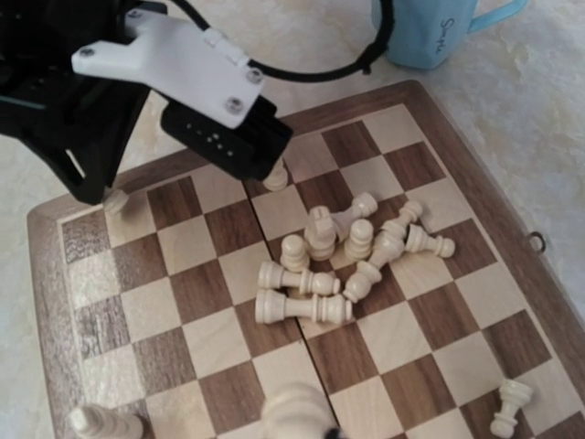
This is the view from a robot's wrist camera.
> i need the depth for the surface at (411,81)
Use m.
0.320 m
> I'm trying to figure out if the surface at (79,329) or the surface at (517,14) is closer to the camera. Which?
the surface at (79,329)
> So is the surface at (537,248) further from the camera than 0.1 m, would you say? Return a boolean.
true
